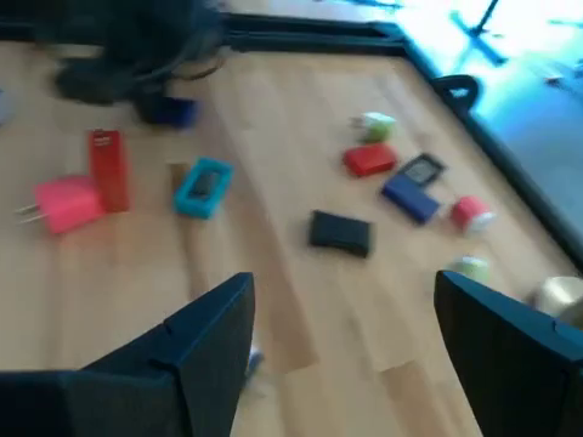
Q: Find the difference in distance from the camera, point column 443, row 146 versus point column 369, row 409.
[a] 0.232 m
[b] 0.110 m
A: a
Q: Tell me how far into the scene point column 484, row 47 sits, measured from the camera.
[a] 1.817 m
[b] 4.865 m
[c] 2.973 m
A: c
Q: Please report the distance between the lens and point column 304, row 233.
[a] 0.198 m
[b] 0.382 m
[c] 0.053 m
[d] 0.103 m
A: b
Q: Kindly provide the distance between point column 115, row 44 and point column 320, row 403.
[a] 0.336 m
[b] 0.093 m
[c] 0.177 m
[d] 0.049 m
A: a
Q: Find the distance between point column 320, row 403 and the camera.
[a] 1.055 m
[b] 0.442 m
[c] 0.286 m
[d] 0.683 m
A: c
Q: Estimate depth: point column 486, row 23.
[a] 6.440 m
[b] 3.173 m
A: b
